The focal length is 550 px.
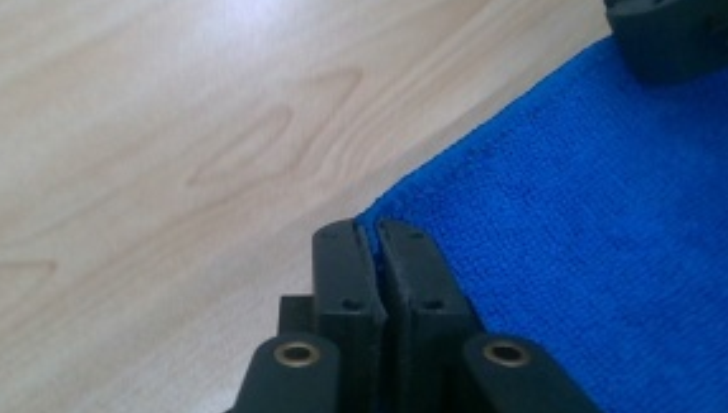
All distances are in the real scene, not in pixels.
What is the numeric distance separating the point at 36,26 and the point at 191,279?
0.341 feet

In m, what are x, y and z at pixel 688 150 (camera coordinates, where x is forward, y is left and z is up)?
(0.144, -0.079, 0.013)

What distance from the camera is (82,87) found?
6.04 inches

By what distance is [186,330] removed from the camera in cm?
11.9

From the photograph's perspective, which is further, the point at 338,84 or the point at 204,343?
the point at 338,84

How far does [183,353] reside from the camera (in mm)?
116

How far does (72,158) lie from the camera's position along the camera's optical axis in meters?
0.140

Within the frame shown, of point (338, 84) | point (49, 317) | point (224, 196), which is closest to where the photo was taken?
point (49, 317)

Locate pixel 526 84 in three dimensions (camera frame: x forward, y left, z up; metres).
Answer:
(0.170, -0.047, 0.036)

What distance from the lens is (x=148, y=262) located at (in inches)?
4.98

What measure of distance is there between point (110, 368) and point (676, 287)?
4.70 inches

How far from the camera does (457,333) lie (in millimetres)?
76

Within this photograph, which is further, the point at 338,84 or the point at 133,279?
the point at 338,84

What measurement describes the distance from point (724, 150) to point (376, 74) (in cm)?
9.1

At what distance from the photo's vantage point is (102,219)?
13.1 centimetres

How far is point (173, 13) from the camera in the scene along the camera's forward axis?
173mm

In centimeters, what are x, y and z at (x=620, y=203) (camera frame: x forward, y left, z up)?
(13.3, -5.8, 0.0)

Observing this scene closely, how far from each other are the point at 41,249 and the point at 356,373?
91 mm

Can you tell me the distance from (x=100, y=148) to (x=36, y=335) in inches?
2.08

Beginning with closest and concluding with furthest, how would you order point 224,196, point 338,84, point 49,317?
point 49,317, point 224,196, point 338,84

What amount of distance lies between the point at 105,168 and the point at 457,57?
108 millimetres

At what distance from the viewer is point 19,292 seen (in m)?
0.119

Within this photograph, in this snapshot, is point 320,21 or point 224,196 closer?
point 224,196
